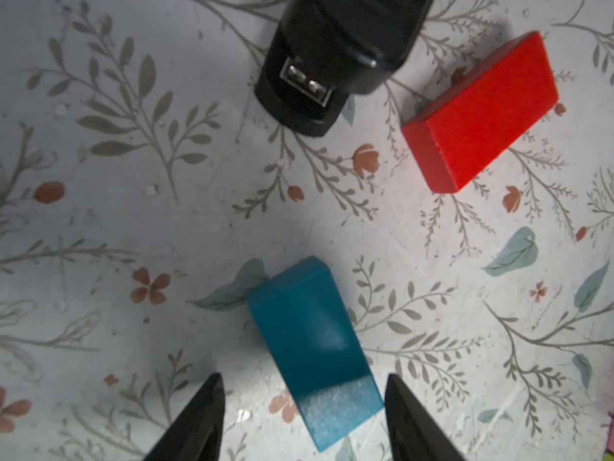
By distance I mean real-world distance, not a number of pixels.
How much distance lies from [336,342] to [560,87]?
15.2 centimetres

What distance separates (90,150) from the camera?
8.4 centimetres

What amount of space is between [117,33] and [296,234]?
0.080m

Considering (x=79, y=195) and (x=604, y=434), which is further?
(x=604, y=434)

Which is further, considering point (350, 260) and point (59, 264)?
point (350, 260)

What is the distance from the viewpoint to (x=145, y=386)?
0.096 metres

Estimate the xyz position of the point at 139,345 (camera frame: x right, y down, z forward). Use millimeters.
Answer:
(-56, 36, 94)

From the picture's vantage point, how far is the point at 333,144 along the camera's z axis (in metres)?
0.105

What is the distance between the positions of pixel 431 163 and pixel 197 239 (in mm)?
90

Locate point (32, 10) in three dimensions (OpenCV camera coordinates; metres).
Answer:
(-0.076, -0.057, 0.076)

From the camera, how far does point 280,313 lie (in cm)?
9.2

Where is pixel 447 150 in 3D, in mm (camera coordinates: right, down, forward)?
(51, -27, 102)

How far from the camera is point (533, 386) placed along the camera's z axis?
0.500ft

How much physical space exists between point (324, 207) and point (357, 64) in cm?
5.3

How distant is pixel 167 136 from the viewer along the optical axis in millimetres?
89

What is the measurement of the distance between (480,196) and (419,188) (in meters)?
0.033

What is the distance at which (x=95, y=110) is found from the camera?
83mm

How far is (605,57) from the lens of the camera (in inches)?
5.52

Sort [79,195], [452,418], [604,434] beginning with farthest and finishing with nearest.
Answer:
[604,434] > [452,418] > [79,195]

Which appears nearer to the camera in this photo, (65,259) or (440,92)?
(65,259)

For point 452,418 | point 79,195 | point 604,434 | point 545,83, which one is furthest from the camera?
point 604,434

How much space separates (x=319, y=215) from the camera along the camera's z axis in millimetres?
107

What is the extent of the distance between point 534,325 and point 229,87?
6.99 inches
